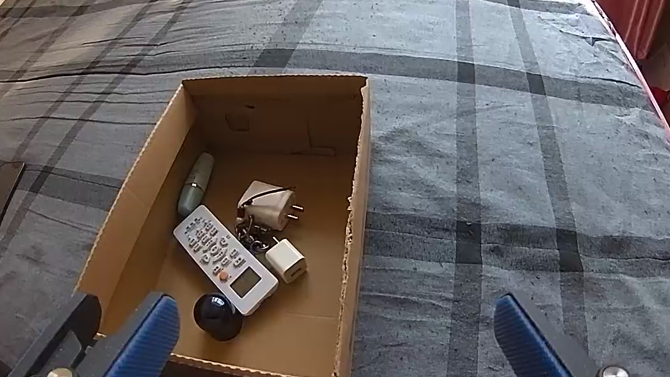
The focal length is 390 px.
Q1. Let me check the distance from the white remote @ <216, 251> to the white plug adapter @ <271, 208>. Measure in meters.
A1. 0.072 m

Q2. Give me the width of the white plug adapter @ <271, 208>, please. Measure in meters.
A2. 0.043 m

Q3. The white plug adapter @ <271, 208> is how far from the camera? Measure in meters.
A3. 0.389 m

Q4. Estimate how far from the lens the white remote @ <216, 251> is. Measure in meters.
A4. 0.366 m

Q5. Sanity check: how long is the white plug adapter @ <271, 208> really? Measure in meters.
A5. 0.063 m

